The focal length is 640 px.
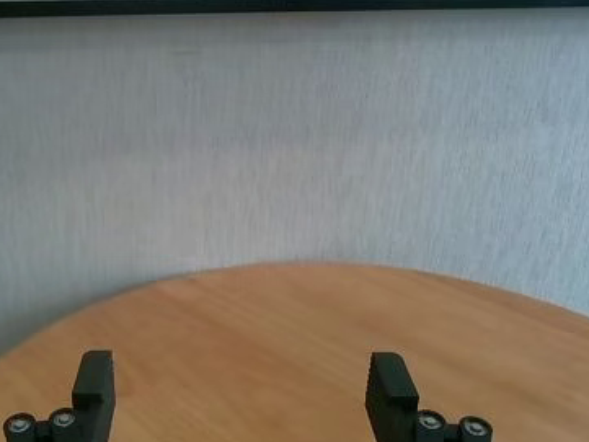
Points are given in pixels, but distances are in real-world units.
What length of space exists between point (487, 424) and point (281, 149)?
451 millimetres

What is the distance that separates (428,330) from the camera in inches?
21.29

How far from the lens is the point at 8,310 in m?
0.538

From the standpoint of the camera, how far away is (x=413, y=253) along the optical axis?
69.3 cm

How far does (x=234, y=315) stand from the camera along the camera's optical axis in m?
0.537

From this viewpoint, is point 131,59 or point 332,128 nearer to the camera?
point 131,59

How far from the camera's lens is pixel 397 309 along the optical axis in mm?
566

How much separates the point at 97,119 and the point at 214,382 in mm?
227

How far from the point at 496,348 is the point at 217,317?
0.722 feet

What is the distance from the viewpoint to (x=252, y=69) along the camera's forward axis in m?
0.538

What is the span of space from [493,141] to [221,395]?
0.392 m

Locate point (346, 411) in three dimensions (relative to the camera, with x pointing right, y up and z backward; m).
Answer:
(0.034, -0.128, -0.442)

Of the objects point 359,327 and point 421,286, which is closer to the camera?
point 359,327

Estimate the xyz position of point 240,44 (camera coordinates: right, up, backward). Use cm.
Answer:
(-4.5, 14.5, -52.5)

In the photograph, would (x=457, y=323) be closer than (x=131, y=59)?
No

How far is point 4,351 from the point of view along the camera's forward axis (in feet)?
1.809

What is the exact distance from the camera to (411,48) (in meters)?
0.590

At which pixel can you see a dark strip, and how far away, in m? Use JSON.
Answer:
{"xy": [211, 5], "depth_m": 0.476}
